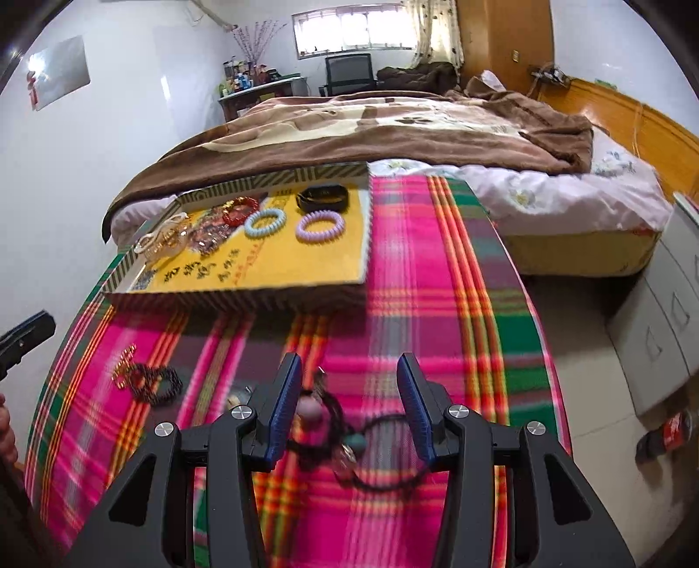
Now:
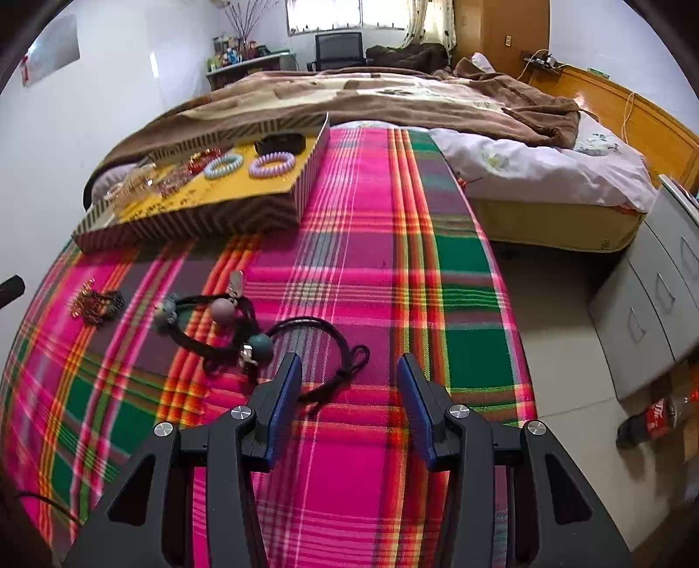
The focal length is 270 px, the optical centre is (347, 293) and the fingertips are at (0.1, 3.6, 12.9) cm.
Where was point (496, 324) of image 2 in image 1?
[548, 402]
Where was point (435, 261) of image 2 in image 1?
[497, 346]
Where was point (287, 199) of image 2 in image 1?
[359, 288]
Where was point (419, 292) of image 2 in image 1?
[487, 380]
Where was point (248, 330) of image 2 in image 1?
[339, 429]
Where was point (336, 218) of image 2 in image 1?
[401, 299]
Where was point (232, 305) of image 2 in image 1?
[318, 403]
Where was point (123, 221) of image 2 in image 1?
[165, 288]
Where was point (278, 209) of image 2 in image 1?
[349, 297]
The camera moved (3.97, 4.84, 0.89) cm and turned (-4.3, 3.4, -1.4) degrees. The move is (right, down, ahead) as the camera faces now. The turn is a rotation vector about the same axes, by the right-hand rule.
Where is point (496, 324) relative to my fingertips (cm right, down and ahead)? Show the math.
Same point in image 1: (548, 402)
Lens distortion: too large to triangulate
Depth by eye ~ 14.0 cm
Right of the camera ~ 8.7 cm
Down from the camera ~ 1.8 cm
From the fingertips = (right, down, depth) - fingertips = (8.7, 1.8, 14.0) - (0.1, 3.6, 12.9) = (8.6, -1.8, 1.1) cm
Between the fingers? no
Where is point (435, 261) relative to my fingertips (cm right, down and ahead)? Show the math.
Same point in image 1: (497, 346)
Lens distortion: too large to triangulate
Depth by eye ~ 17.2 cm
Right of the camera ~ 5.8 cm
Down from the camera ~ -2.1 cm
From the fingertips = (right, down, depth) - fingertips = (5.8, -2.1, 17.2) - (0.1, 3.6, 12.9) = (5.7, -5.7, 4.3) cm
Between the fingers? no
